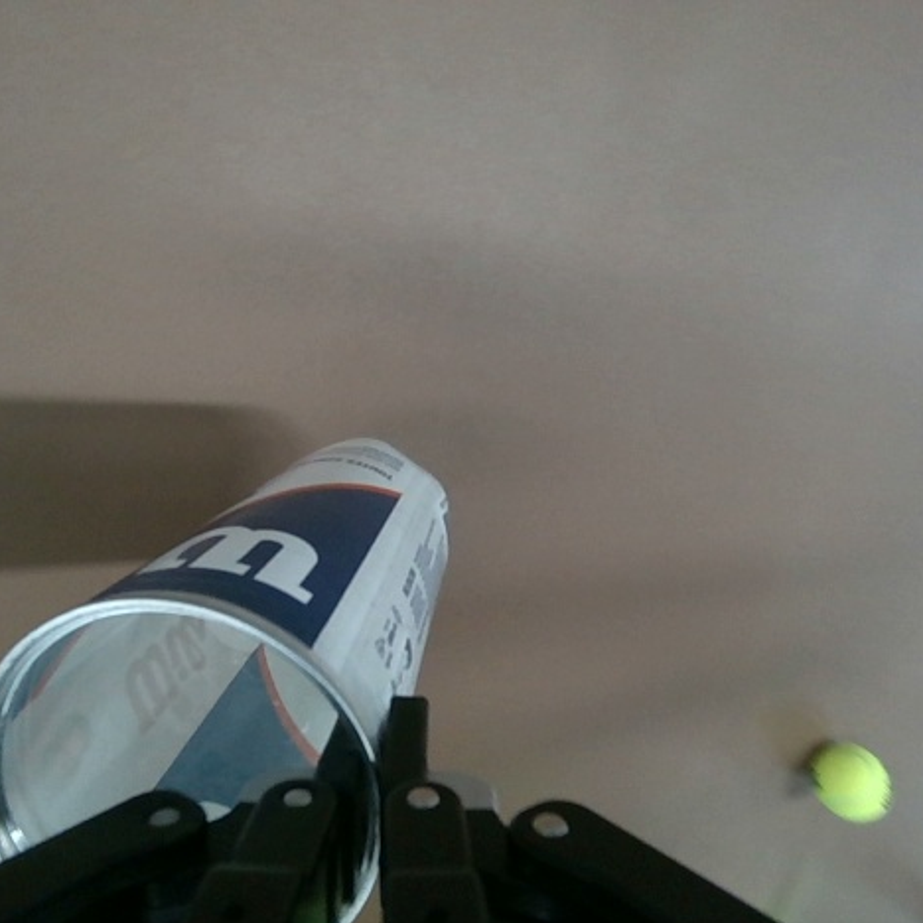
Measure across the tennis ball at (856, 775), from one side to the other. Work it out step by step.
Real size: about 6.7 cm
Opposite edges: (826, 806), (875, 757)
Size in the image = sqrt((875 - 826)^2 + (806 - 757)^2) = 69 px
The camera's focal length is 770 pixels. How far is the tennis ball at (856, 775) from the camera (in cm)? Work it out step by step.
Distance from the camera = focal length * real size / size in the image = 770 * 6.7 / 69 = 74.8 cm
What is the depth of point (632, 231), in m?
0.426
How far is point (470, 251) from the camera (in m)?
0.384
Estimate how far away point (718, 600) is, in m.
0.583
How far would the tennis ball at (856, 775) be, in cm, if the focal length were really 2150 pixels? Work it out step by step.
Distance from the camera = focal length * real size / size in the image = 2150 * 6.7 / 69 = 208.8 cm
